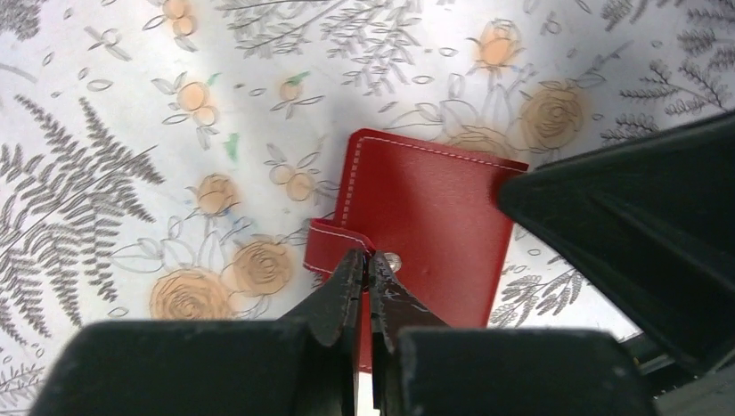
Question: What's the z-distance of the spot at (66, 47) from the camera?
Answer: 16.4 cm or so.

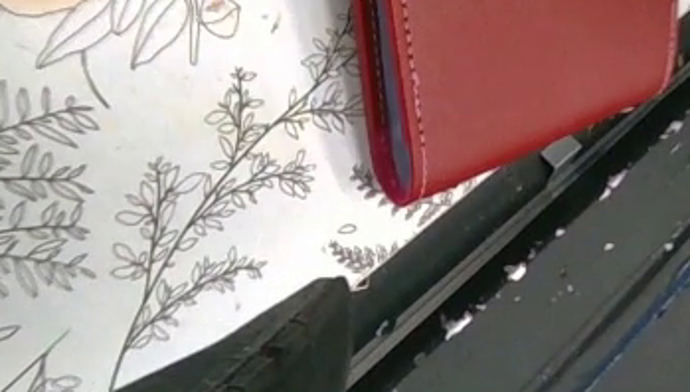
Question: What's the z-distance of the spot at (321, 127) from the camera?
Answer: 21.2 cm or so.

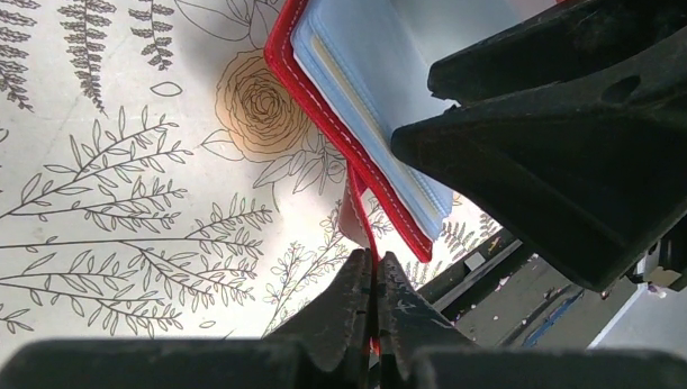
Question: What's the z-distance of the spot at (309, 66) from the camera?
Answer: 13.7 cm or so.

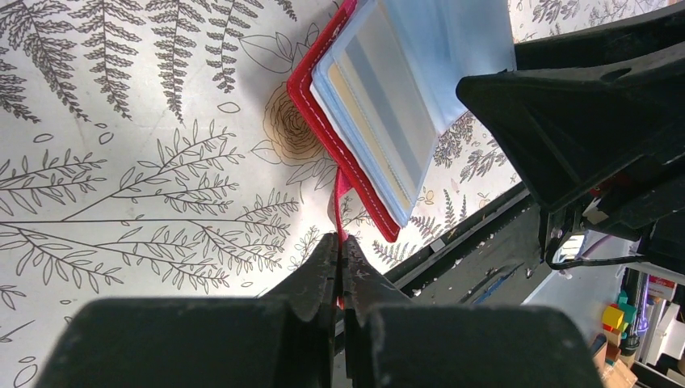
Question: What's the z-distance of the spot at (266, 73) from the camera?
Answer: 15.1 cm or so.

